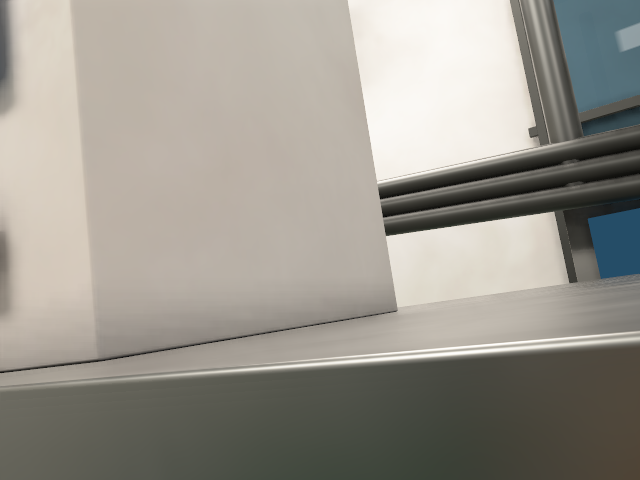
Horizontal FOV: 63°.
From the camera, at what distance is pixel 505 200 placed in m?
1.193

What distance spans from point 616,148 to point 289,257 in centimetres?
94.6

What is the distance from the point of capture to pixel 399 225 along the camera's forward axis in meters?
1.340

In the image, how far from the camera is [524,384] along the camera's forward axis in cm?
6.9

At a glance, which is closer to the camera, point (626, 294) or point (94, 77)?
point (626, 294)

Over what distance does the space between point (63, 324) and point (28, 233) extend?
0.210ft

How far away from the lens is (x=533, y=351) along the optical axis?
0.069m

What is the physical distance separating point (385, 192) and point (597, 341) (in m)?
1.320

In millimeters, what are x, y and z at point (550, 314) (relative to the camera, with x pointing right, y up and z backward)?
(53, -17, -119)

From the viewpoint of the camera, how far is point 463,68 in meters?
2.401

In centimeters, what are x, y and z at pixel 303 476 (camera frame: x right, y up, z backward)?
(-0.3, -4.0, -8.9)

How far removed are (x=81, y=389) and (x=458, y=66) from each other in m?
2.539

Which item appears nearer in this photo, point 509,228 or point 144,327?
point 144,327

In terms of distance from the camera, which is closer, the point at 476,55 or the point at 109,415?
the point at 109,415

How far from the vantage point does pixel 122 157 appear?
0.965 feet

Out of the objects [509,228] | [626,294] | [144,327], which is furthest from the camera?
[509,228]

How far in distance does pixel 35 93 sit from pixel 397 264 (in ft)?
7.619

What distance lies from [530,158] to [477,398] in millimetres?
1197

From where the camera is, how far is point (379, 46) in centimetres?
265.7

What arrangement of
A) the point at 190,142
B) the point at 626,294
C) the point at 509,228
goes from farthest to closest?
the point at 509,228 > the point at 190,142 > the point at 626,294

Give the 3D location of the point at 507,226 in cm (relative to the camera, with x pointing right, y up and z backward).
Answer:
(81.8, 5.9, -226.1)

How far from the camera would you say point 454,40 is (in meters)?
2.431

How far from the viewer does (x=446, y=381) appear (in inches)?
2.96
